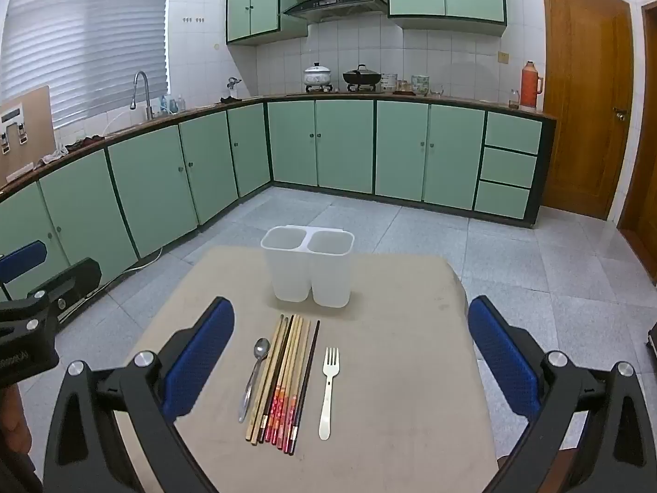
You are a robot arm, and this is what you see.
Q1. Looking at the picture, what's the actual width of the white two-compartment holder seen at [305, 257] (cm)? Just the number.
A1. 14.2

